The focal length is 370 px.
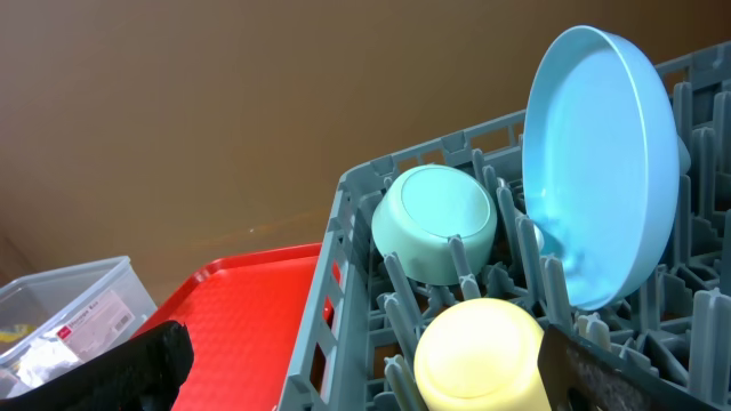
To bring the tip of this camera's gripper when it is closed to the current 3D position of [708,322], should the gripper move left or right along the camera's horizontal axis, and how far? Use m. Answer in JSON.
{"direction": "right", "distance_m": 0.167}

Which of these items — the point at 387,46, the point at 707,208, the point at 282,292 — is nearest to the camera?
the point at 707,208

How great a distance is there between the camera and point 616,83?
230mm

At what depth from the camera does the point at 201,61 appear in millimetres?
581

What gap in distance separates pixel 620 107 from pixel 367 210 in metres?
0.315

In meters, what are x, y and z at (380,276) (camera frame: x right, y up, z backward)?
(0.021, -0.078, -0.401)

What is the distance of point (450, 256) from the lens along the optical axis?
0.305 metres

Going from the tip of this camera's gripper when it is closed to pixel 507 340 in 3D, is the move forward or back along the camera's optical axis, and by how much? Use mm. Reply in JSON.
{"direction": "forward", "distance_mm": 74}

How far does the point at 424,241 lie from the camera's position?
0.305 meters

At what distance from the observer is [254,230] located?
0.711 m

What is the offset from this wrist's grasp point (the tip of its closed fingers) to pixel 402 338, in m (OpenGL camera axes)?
(0.029, -0.061, -0.170)

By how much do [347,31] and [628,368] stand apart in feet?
1.792

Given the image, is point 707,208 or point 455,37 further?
point 455,37

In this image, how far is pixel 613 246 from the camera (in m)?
0.247

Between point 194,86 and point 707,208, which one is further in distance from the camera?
point 194,86

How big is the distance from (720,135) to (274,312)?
1.595ft

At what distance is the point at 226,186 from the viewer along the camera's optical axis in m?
0.684

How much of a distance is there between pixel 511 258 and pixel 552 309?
11.6cm

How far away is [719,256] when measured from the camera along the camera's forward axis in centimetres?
28.0

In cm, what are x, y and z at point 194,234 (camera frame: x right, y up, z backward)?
(-33.8, -6.1, -74.7)

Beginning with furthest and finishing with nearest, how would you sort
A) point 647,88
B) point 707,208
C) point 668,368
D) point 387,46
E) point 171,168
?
point 171,168
point 387,46
point 707,208
point 668,368
point 647,88

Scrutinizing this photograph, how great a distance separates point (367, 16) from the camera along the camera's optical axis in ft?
1.704

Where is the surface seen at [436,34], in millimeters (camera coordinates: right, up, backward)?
(106, 239, -518)

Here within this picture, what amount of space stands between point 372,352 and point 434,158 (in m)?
0.258

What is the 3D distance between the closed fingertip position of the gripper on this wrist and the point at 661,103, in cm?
18.3

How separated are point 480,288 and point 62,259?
3.085ft
